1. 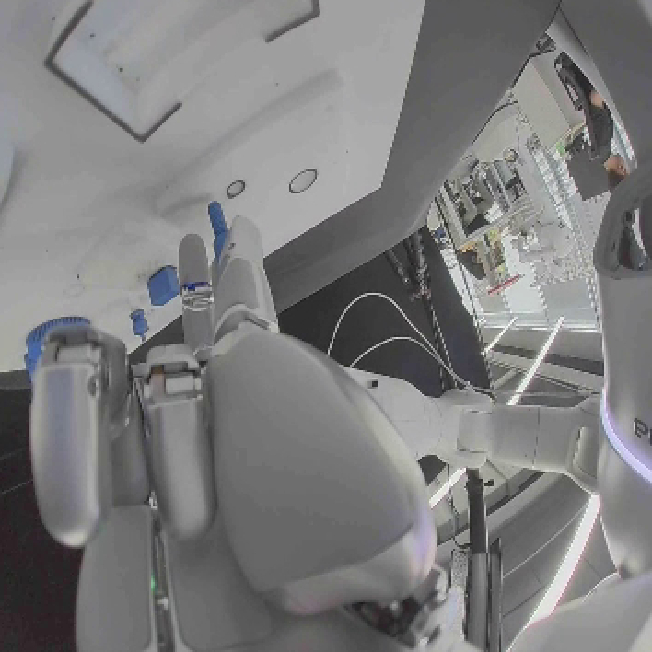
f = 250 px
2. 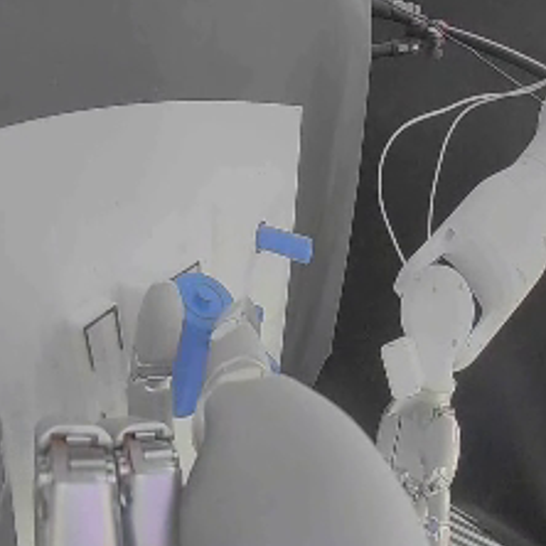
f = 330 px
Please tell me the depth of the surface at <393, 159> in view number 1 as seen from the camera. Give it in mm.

211

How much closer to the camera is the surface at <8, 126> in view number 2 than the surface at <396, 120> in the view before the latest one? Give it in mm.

71

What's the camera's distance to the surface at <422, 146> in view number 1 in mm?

216

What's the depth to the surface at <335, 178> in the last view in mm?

516

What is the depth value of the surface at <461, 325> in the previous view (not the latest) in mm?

1335

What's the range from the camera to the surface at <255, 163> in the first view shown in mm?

121

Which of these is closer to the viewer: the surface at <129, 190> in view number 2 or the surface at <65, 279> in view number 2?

surface at <65, 279> in view number 2

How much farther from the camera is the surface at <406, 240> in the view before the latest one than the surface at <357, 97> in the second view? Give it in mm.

192

